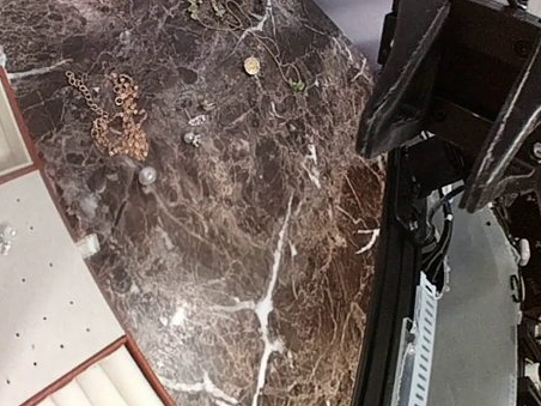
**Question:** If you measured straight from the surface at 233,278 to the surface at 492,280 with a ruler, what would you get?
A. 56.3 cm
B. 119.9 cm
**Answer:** A

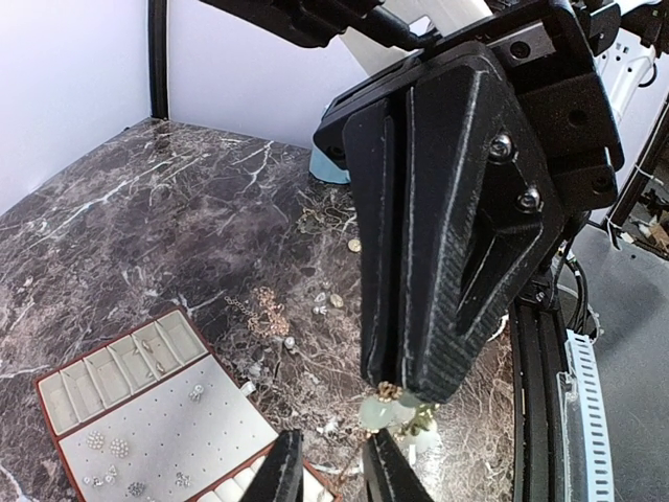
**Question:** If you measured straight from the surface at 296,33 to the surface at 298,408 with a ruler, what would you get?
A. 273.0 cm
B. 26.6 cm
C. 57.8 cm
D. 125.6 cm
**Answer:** B

